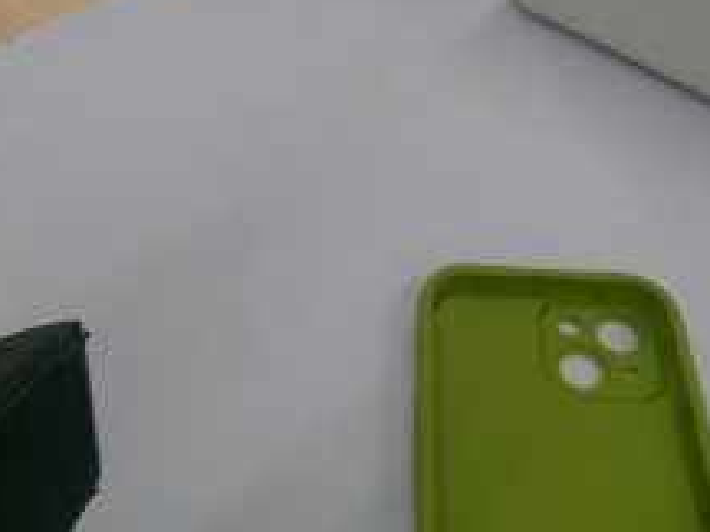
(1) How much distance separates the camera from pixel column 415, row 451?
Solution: Looks like 18.4cm.
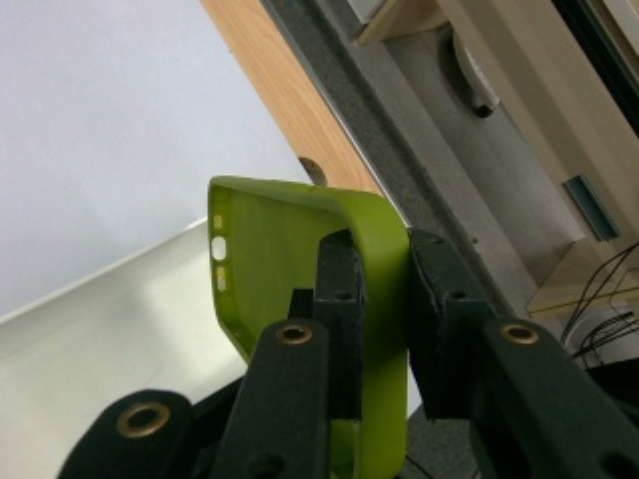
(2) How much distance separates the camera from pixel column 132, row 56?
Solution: Looks like 39.2cm.
